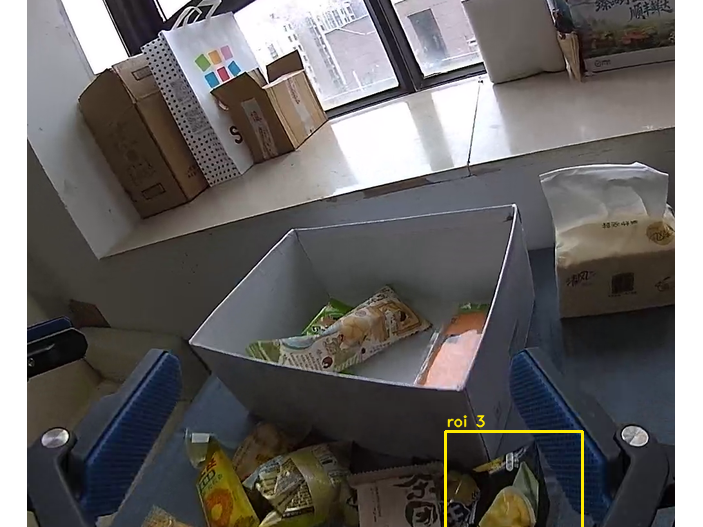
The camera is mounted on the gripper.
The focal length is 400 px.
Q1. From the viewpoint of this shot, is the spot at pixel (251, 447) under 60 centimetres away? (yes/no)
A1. Yes

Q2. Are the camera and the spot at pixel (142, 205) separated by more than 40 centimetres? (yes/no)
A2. Yes

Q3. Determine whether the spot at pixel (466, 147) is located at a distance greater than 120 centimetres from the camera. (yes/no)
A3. No

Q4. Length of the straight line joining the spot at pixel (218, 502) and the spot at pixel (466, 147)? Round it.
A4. Approx. 50 centimetres

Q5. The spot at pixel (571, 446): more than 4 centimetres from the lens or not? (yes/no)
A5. Yes

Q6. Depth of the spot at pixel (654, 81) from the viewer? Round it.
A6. Approx. 43 centimetres

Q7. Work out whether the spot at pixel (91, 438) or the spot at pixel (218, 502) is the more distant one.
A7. The spot at pixel (218, 502)

